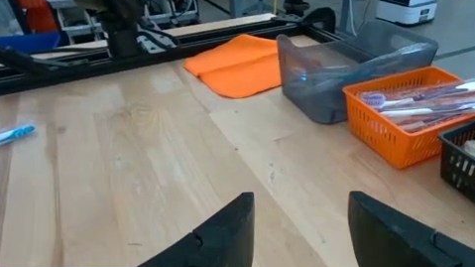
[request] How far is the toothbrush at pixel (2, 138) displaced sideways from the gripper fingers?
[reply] 34.1 centimeters left
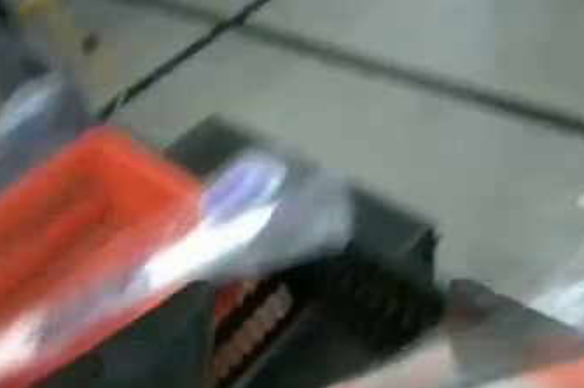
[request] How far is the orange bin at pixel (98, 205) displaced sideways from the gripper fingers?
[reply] 9.9 centimeters left
